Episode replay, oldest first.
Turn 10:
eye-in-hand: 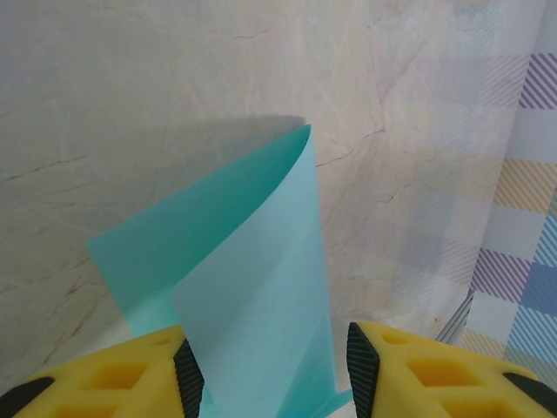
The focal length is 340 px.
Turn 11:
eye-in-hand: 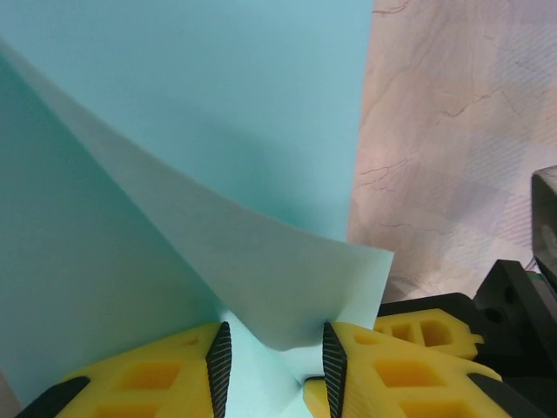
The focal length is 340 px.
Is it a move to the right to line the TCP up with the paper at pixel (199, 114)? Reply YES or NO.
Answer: NO
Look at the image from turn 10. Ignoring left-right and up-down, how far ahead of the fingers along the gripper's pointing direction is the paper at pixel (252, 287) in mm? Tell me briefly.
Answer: About 31 mm.
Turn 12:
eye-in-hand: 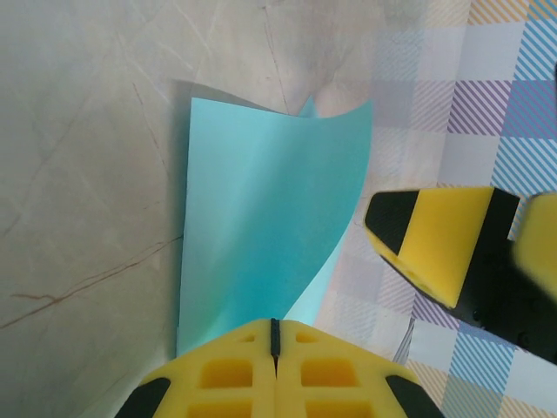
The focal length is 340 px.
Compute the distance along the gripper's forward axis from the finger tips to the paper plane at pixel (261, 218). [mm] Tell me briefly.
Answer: Roughly 31 mm.
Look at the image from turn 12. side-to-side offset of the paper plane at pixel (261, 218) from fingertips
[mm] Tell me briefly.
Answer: About 5 mm left, I think.
